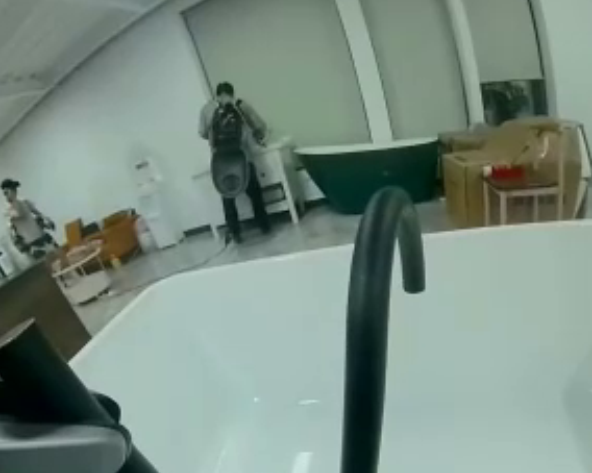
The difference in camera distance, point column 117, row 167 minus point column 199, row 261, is 100 centimetres.
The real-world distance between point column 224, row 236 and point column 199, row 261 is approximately 58 centimetres.
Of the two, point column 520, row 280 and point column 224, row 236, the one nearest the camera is point column 520, row 280.
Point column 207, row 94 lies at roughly 351 centimetres from the camera.
